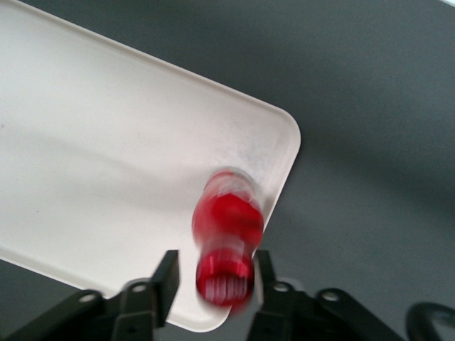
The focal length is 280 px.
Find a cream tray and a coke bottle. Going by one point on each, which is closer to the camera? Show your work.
Cream tray: at (107, 142), depth ≈ 30.0 cm
Coke bottle: at (227, 227), depth ≈ 16.6 cm
Comparison: 16.6 < 30.0
Answer: coke bottle
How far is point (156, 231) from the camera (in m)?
0.309
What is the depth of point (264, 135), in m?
0.302
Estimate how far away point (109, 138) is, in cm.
30.0
